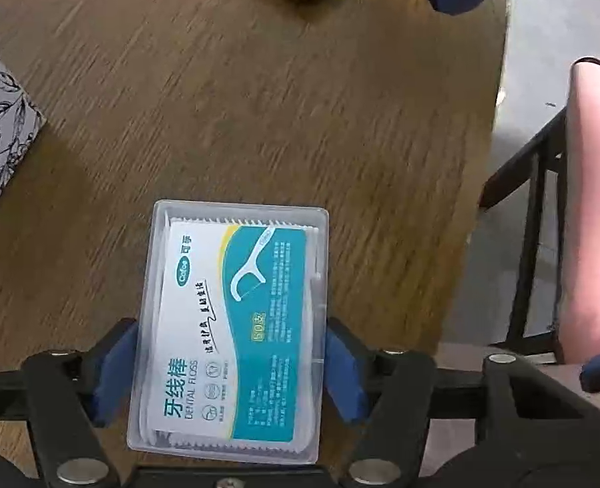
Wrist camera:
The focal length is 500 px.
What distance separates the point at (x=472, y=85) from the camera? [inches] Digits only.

7.9

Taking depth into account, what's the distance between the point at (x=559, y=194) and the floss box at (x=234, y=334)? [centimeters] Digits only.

54.3

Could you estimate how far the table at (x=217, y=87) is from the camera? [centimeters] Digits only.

19.0

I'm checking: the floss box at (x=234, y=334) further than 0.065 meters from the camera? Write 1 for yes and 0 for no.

1

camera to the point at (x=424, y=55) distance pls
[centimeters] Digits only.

20.2

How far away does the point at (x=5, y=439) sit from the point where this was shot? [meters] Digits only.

0.149

